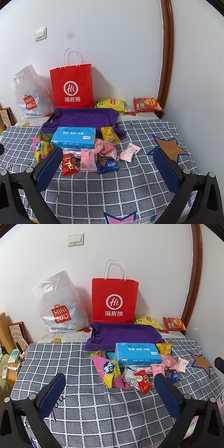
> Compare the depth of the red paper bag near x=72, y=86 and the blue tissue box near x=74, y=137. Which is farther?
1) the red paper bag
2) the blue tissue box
1
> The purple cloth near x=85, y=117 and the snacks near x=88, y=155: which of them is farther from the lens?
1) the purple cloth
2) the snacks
1
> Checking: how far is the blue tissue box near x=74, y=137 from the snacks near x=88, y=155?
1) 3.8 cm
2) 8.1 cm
2
